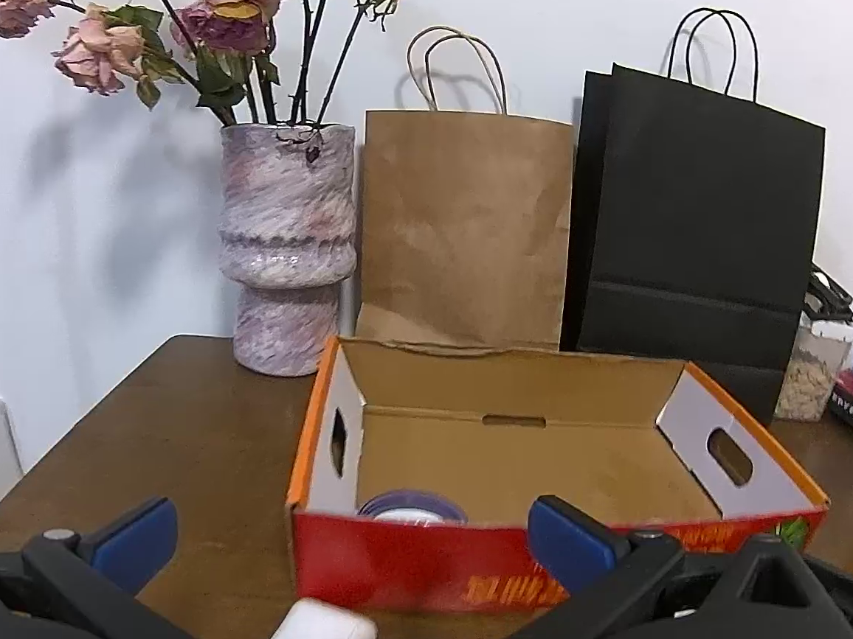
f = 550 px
Turning the picture 90 degrees anticlockwise into portrait, which half would hold the vase, the top or bottom?
[A] top [B] bottom
=> B
Which side of the cardboard box at (x=634, y=440) would you tap to send it toward the middle of the picture, left or right?
[A] left [B] right
=> B
A person stands in front of the camera, facing it. Which of their hands, right or left, is farther from the vase?
[A] right [B] left
=> B
Which way should the cardboard box at (x=634, y=440) be pushed to move it toward the nearest side edge of the photo, right or left?
[A] right [B] left
=> A
